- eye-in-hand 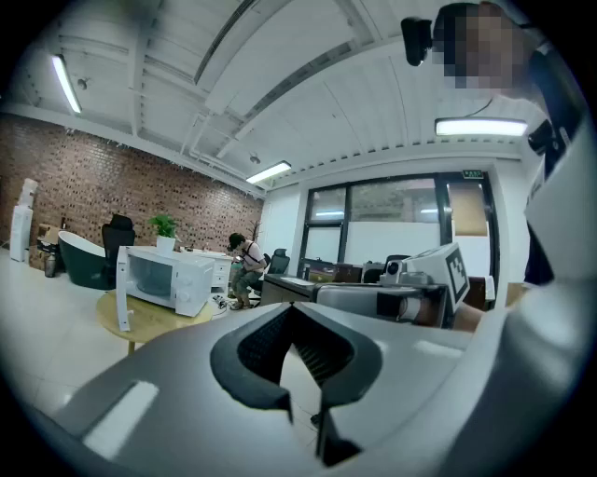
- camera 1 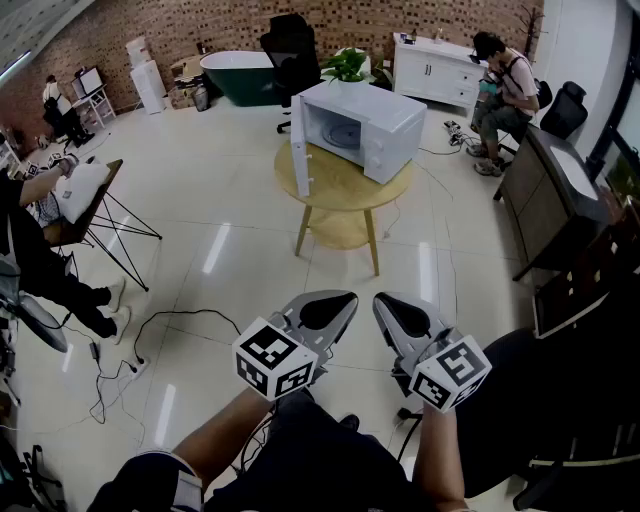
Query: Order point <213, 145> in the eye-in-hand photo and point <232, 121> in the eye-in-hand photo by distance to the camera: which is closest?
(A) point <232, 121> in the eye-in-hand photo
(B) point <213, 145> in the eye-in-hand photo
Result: (A)
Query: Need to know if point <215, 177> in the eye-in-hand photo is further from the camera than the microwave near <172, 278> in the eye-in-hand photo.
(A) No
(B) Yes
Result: (B)
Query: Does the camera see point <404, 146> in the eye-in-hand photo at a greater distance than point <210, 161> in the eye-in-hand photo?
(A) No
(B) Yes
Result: (A)
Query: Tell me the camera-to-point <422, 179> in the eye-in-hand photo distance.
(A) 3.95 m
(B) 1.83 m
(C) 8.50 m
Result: (B)
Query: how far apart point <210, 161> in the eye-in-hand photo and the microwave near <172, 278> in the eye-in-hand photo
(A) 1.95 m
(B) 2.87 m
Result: (B)
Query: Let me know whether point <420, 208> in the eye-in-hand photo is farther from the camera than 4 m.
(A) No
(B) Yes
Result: (A)
